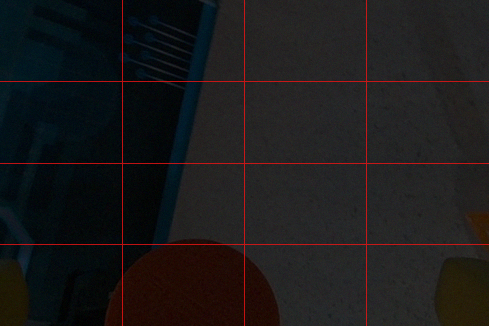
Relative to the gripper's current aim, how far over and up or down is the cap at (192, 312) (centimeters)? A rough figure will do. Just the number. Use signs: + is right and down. [-1, 4]
